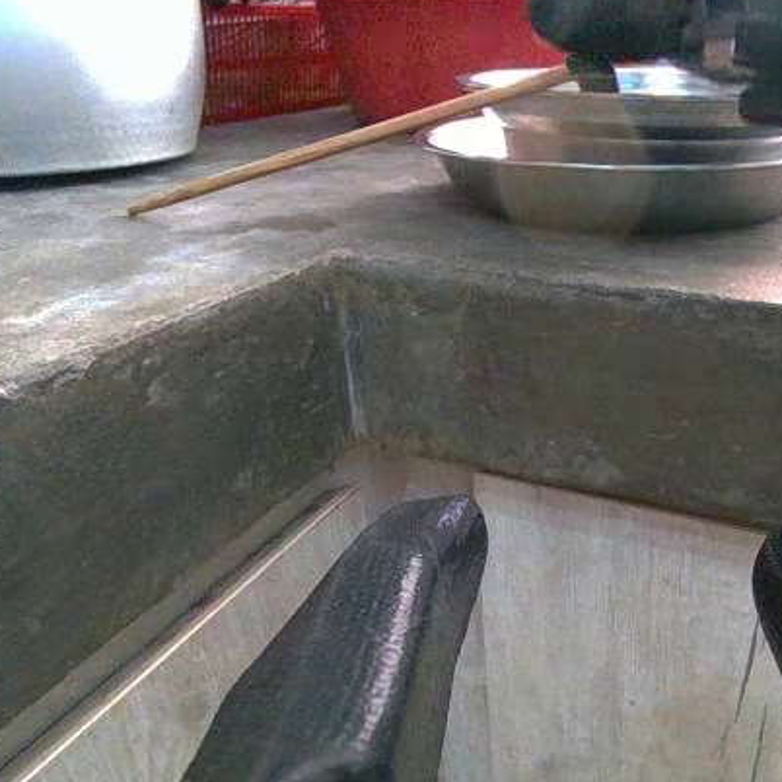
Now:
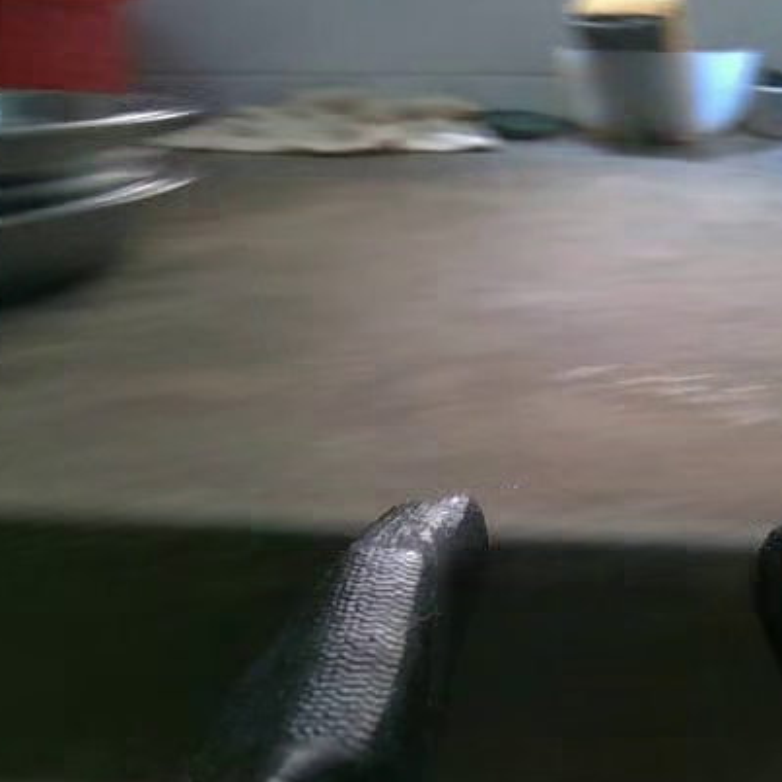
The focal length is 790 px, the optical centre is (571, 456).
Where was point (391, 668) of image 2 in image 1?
on the gripper
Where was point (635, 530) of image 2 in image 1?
out of view
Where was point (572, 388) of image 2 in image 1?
out of view
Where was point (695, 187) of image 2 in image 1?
out of view
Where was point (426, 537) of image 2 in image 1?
on the gripper
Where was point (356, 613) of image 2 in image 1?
on the gripper
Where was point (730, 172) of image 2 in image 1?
out of view
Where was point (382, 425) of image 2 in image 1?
out of view
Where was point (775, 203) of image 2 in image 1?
out of view
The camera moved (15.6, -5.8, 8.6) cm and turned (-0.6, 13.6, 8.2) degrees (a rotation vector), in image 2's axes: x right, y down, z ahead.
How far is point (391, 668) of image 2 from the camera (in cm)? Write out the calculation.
Match in image 1: it moves with the camera, so can't triangulate
Depth by eye: about 6.3 cm
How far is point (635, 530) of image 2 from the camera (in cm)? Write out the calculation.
Match in image 1: out of view, so can't triangulate
Depth by eye: about 13.6 cm
